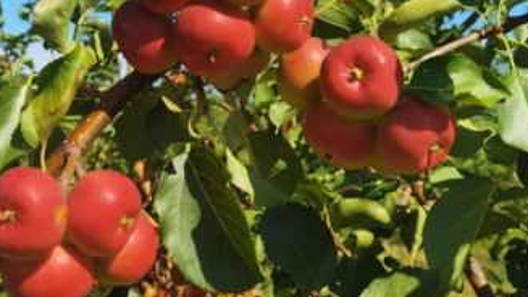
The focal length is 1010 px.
Prompt: How far would I have to move to get from the cluster of red apple at pixel x=55, y=236 to the red apple at pixel x=49, y=278 in a straight line? Answer in a sentence.
Response: Taking depth into account, the cluster of red apple at pixel x=55, y=236 and the red apple at pixel x=49, y=278 are 0.023 meters apart.

Prompt: Report the depth value at the red apple at pixel x=49, y=278. Answer in a sentence.
Response: The range from the camera to the red apple at pixel x=49, y=278 is 0.440 meters.

Prompt: Tell me the distance from the viewpoint to the cluster of red apple at pixel x=55, y=236. Answer in a sentence.
Response: In camera coordinates, the cluster of red apple at pixel x=55, y=236 has a depth of 0.430 meters.

Prompt: Estimate the distance from the camera to the point at x=94, y=230. Answer in a sentence.
Response: The camera sees the point at x=94, y=230 at a depth of 0.435 meters.

Prompt: how far away is the point at x=273, y=175 from the ripe apple with red blush at pixel x=23, y=213
Answer in a sentence.
Response: From the ripe apple with red blush at pixel x=23, y=213 to the point at x=273, y=175 it is 0.155 meters.

Prompt: The ripe apple with red blush at pixel x=23, y=213 or the point at x=273, y=175: which one is nearer the camera? Answer in a sentence.
Response: The ripe apple with red blush at pixel x=23, y=213 and the point at x=273, y=175 differ in depth, and the closer of them is the ripe apple with red blush at pixel x=23, y=213.

Prompt: How far into the scene is the point at x=259, y=29, counting from the camera? Answer in a sentence.
Response: The camera is separated from the point at x=259, y=29 by 0.466 meters.

Prompt: How far does the camera sit from the point at x=401, y=107? Answer in a sentence.
Response: The photo places the point at x=401, y=107 at a depth of 0.473 meters.

